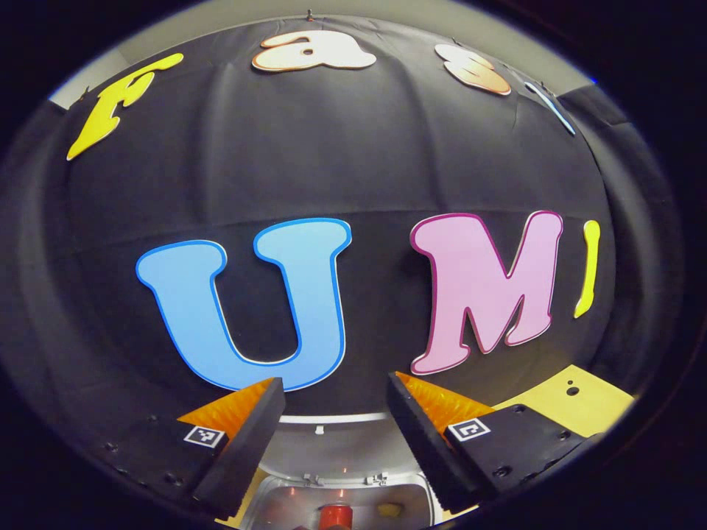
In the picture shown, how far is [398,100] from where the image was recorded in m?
0.32

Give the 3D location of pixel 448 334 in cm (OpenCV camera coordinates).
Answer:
(16.6, 13.4, 36.9)

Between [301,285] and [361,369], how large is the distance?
19.5 cm

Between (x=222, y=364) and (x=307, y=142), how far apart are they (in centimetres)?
41.9

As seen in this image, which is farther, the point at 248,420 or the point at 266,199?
the point at 266,199

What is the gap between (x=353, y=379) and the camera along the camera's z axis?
365mm

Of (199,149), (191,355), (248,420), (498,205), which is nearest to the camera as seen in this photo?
(248,420)

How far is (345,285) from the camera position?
1.118 ft

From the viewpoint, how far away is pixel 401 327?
0.36 m

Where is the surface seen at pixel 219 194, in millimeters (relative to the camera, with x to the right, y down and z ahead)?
(-190, -117, 285)

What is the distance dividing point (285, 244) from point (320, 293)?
9.3 cm

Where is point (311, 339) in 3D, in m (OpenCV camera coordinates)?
(-0.061, 0.129, 0.337)

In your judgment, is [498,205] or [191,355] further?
[498,205]

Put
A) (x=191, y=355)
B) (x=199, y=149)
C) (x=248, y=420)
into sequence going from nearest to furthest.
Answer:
1. (x=248, y=420)
2. (x=199, y=149)
3. (x=191, y=355)

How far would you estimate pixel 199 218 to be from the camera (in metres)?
0.28

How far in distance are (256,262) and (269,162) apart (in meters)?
0.17

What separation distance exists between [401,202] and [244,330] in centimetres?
32.3

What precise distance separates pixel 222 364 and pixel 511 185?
62.5 centimetres

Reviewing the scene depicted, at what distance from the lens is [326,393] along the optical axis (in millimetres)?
362

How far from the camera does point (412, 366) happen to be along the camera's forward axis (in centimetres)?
37.0

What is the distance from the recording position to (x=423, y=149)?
1.093 feet

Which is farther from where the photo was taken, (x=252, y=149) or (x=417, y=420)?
(x=252, y=149)

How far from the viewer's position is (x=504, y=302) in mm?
368
